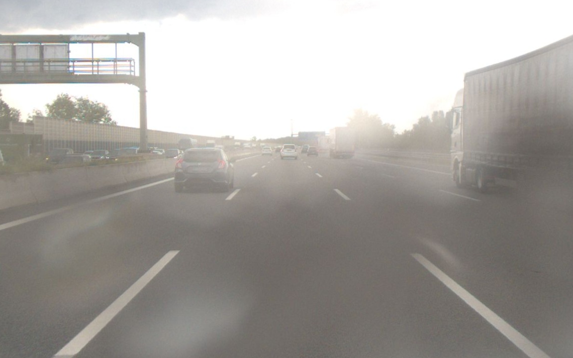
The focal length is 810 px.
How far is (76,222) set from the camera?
16448 millimetres

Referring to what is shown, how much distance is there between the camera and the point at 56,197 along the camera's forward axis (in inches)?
898

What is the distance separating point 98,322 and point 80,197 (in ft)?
57.3

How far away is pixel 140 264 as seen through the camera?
1069 cm

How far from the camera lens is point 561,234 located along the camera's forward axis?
561 inches

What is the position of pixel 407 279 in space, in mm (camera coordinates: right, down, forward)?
(1407, 1112, 9450)

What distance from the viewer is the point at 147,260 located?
430 inches

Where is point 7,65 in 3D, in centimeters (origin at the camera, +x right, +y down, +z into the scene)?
(-1768, -688, 5155)

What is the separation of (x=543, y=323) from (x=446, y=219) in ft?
33.0

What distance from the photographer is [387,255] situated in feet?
37.6

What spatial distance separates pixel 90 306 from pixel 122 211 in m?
11.4

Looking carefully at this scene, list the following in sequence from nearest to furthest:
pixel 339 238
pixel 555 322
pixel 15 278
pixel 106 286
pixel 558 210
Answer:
1. pixel 555 322
2. pixel 106 286
3. pixel 15 278
4. pixel 339 238
5. pixel 558 210

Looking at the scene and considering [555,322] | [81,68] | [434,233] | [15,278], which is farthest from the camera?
[81,68]

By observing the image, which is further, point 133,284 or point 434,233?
point 434,233

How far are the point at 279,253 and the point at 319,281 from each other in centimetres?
259

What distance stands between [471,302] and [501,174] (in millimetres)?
18323

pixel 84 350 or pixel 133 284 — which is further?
pixel 133 284

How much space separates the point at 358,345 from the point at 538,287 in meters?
3.50

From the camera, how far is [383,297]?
8271 mm

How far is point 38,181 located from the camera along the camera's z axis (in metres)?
21.8

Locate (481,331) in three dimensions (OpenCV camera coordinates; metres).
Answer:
(1.62, 1.21, 6.79)

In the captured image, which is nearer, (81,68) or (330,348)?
(330,348)

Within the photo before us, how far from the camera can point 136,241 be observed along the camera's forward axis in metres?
13.3
